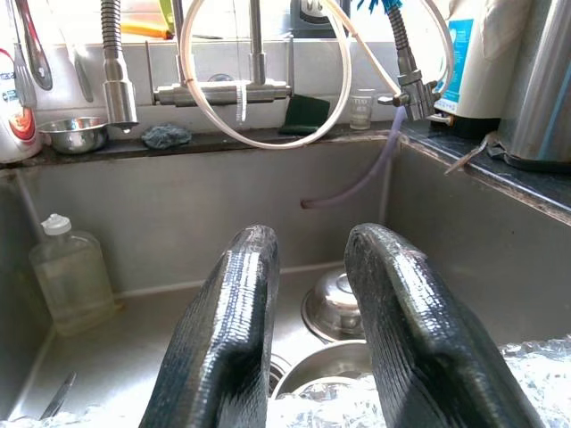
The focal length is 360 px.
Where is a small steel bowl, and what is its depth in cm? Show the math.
Position in the image: (76, 135)
Edges: (42, 141), (106, 131)
Size in pixels = sqrt((106 - 42)^2 + (141 - 131)^2) = 65 px
Actual size ≈ 8.1 cm
Depth = focal length * actual size / size in pixels = 360 * 8.1 / 65 = 44.9 cm
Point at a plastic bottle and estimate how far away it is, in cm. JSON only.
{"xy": [68, 263], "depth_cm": 44.6}
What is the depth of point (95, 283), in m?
0.48
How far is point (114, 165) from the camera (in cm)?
47.3
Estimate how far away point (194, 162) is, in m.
0.50
